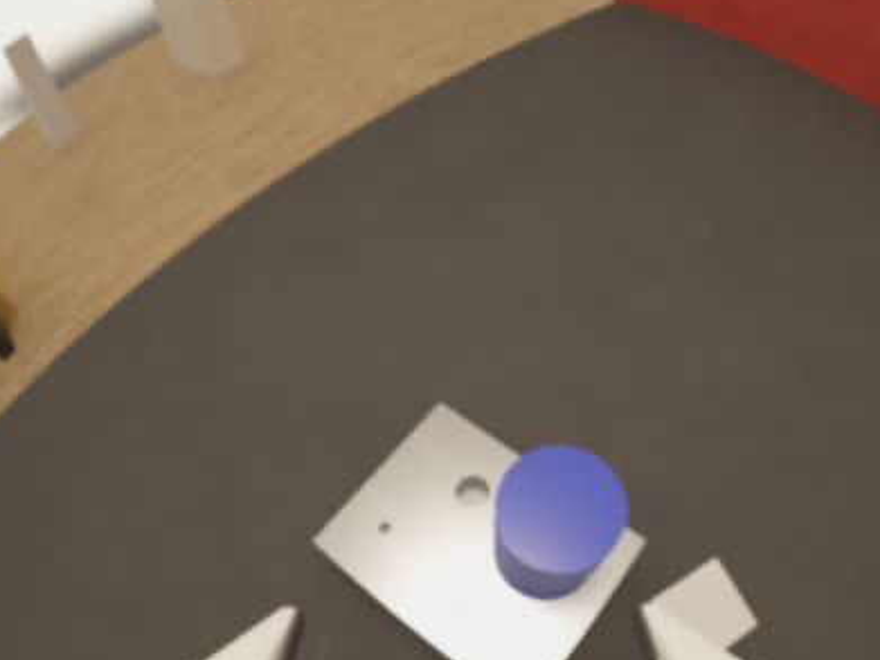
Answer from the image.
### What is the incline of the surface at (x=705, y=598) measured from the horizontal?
approx. 0 deg

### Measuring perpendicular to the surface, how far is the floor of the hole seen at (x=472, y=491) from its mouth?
approx. 0.6 inches

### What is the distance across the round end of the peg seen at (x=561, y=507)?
approx. 1.6 inches

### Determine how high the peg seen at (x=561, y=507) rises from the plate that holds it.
approx. 2.1 inches

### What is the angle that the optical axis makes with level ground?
approx. 52 deg

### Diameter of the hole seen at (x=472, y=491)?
approx. 0.6 inches

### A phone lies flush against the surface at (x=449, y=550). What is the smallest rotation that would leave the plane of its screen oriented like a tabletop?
approx. 0 deg

